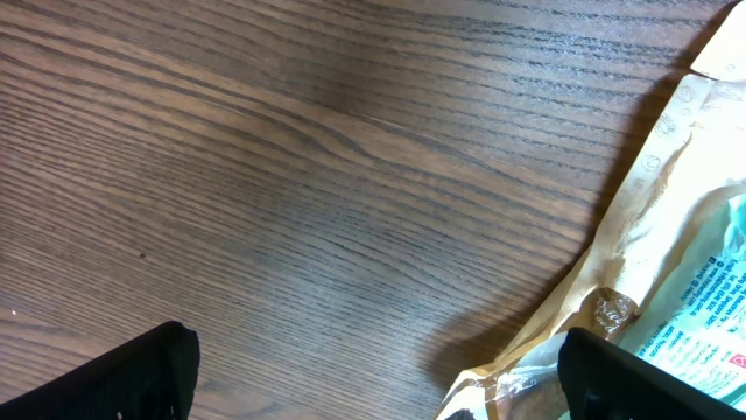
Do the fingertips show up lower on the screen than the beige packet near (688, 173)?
yes
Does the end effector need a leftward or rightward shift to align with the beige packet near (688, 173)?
right
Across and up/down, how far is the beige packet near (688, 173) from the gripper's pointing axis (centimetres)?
10.7 centimetres to the right, 2.8 centimetres up
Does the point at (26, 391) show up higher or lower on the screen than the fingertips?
lower
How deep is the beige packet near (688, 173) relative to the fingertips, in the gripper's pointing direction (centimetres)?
roughly 4.9 centimetres
